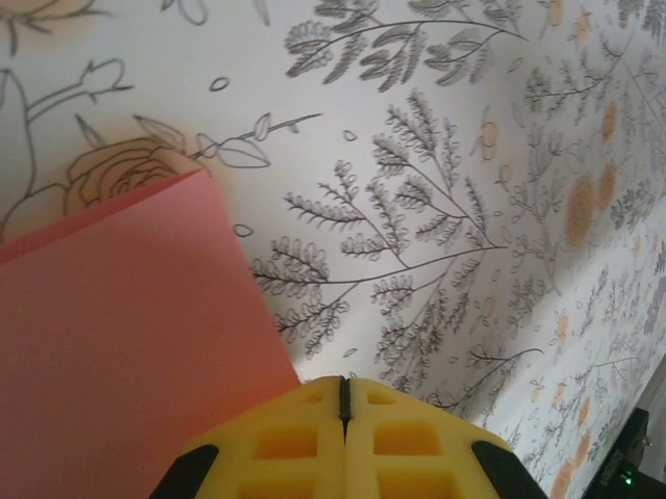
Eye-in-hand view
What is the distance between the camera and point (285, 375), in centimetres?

9.7 cm

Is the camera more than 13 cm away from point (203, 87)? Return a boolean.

false

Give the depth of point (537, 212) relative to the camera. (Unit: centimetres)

18.4 cm

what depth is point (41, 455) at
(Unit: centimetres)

6.6 cm

